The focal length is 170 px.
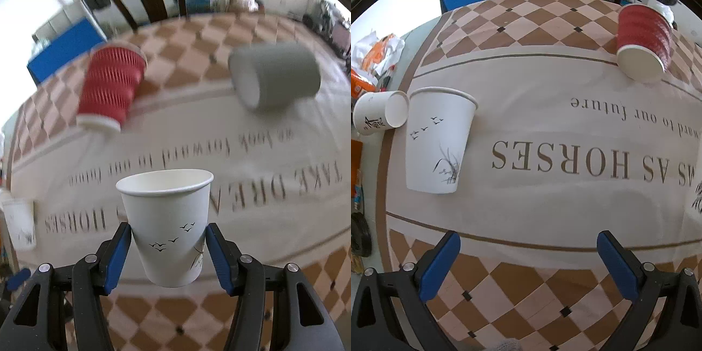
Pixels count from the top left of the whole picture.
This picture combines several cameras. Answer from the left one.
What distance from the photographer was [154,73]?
23.5 centimetres

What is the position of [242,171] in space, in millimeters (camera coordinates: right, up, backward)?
(79, 5, -186)

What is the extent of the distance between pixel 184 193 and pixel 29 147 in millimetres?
396

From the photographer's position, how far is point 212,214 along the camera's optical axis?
0.183 metres

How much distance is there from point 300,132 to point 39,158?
1.510 feet

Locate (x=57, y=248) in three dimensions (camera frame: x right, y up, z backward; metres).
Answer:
(-0.201, -0.123, -0.212)

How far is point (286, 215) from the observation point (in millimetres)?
166

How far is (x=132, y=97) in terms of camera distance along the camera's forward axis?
206 mm

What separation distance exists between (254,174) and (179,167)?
0.299 feet

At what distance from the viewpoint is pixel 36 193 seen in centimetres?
24.1

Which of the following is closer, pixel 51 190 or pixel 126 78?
pixel 126 78

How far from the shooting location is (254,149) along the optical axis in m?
0.188

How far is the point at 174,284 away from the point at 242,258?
66 mm

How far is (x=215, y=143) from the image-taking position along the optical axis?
19.8cm

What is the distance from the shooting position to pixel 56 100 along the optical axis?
0.278 meters

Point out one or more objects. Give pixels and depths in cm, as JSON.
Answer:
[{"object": "grey cup", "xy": [274, 74], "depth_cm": 12.6}, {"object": "red ribbed cup", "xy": [109, 88], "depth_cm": 17.2}]

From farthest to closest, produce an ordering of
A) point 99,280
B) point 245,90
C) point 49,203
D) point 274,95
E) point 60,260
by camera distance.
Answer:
1. point 49,203
2. point 60,260
3. point 245,90
4. point 274,95
5. point 99,280

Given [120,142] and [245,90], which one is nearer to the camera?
[245,90]
